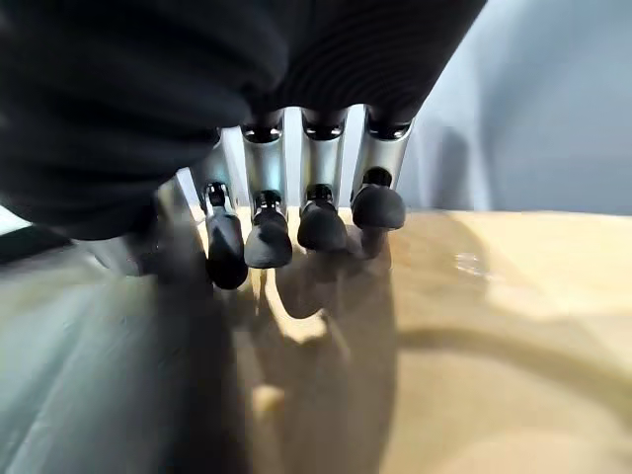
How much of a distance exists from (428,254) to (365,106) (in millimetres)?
69

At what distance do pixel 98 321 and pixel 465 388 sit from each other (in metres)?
0.142

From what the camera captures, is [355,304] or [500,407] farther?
[355,304]

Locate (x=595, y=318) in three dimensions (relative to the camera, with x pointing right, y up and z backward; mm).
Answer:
(96, -22, -101)

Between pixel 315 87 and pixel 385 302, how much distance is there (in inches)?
3.10

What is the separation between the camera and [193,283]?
0.490ft

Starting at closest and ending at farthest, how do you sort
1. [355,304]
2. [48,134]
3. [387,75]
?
[48,134]
[387,75]
[355,304]

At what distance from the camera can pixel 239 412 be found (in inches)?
3.82

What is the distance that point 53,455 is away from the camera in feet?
0.313

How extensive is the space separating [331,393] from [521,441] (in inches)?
1.96

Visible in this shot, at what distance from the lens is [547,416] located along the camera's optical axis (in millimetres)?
81

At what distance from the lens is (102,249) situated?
99mm

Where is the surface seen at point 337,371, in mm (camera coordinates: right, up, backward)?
(12, -39, -101)

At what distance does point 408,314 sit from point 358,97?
7.4 cm

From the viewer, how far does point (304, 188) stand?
0.435ft

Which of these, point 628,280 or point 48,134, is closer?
point 48,134

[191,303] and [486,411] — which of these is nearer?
[486,411]

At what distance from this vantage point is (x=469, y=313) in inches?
4.17

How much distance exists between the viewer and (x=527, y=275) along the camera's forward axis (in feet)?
0.382

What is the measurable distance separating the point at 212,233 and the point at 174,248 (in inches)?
1.48

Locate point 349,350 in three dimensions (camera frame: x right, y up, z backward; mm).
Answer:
(16, -34, -107)

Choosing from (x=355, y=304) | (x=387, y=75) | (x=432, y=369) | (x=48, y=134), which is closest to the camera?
(x=48, y=134)

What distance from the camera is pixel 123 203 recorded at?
0.075m
